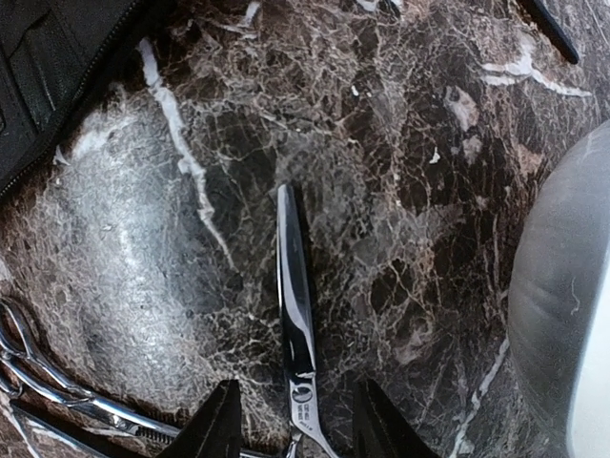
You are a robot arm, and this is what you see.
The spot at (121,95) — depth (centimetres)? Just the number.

10

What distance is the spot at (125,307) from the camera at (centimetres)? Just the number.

11

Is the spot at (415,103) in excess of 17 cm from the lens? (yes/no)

no

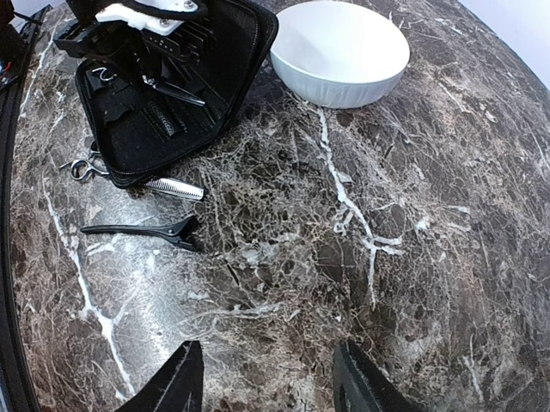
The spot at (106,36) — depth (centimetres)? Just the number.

18

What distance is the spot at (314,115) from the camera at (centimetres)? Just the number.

26

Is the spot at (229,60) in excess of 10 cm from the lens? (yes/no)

yes

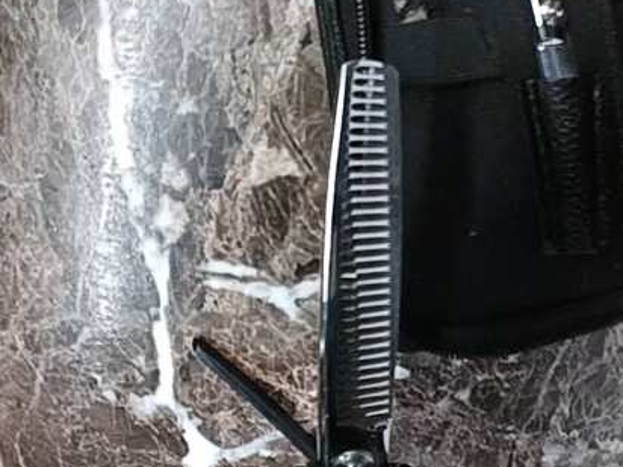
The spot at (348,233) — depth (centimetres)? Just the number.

8

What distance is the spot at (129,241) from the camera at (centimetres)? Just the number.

15

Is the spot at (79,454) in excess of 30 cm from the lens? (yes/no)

no

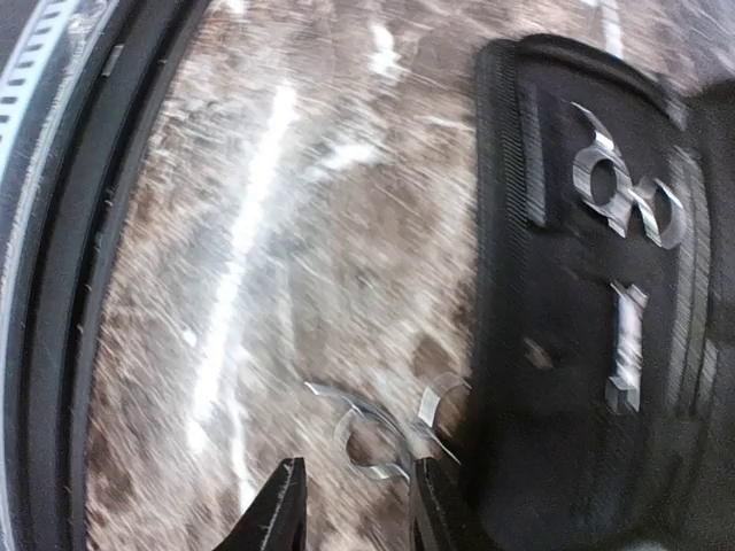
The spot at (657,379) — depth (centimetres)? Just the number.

13

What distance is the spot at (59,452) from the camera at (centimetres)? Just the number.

14

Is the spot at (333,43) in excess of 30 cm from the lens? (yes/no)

no

